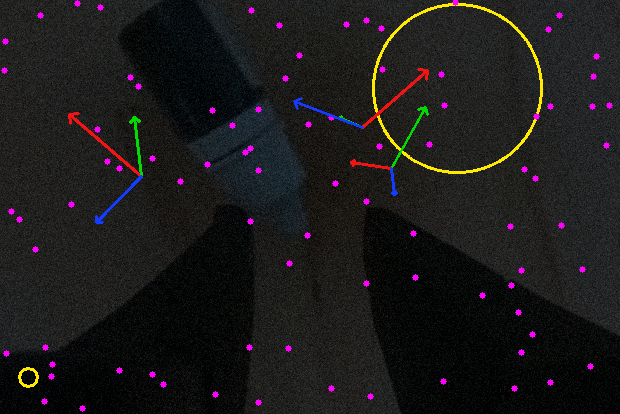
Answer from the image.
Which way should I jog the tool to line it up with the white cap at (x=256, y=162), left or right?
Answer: left
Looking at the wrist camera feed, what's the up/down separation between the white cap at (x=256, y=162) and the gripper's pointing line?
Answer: 0.015 m up
